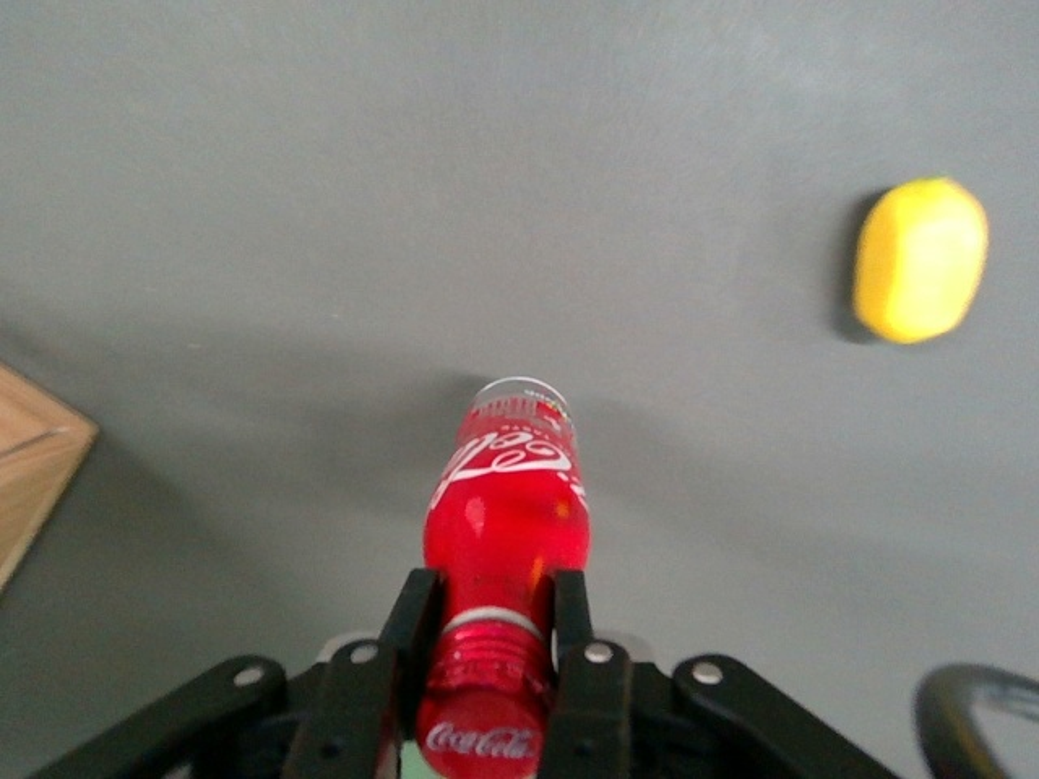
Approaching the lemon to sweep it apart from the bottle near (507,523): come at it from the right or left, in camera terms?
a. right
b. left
b
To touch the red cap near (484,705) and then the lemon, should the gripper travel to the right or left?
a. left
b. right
b
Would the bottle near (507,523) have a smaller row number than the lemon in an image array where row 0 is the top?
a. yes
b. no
b
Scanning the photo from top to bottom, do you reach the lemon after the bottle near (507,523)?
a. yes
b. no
b
